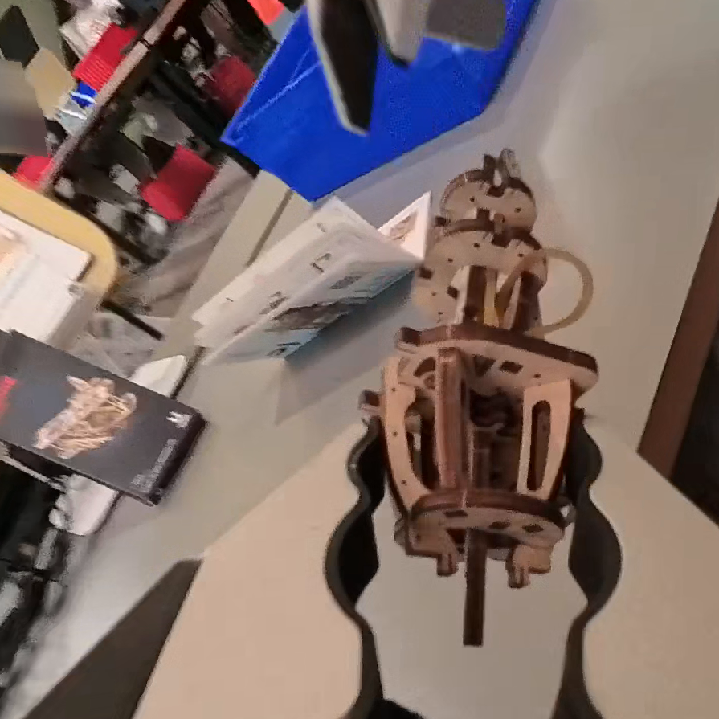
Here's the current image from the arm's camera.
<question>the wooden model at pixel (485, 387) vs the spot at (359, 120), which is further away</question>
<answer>The spot at (359, 120) is further.</answer>
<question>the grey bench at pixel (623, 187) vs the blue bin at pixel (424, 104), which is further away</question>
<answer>The blue bin is further.</answer>
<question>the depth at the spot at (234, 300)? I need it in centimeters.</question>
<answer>About 51.9 centimeters from the camera.</answer>
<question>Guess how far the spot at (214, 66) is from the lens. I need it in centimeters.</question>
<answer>Roughly 556.9 centimeters.</answer>
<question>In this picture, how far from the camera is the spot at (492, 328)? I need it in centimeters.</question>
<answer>It's 12.2 centimeters away.</answer>
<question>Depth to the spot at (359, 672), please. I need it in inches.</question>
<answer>Around 2.8 inches.</answer>
